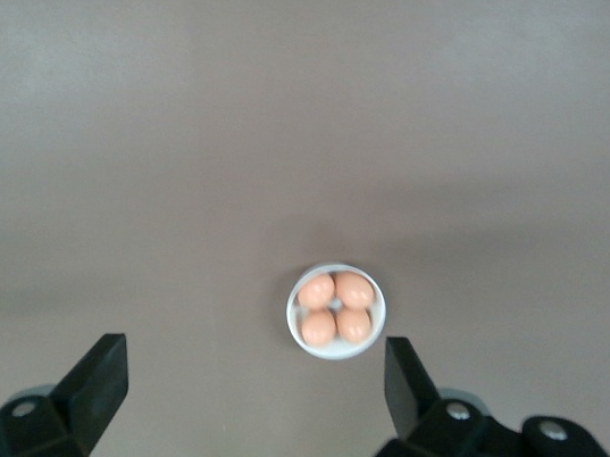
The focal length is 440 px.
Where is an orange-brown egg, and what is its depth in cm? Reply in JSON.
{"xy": [315, 295], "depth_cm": 51.8}
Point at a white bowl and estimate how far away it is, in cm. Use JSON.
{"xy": [340, 349], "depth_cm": 53.8}
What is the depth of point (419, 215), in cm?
55.6
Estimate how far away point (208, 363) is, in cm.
57.7
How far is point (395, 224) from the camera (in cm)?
55.6
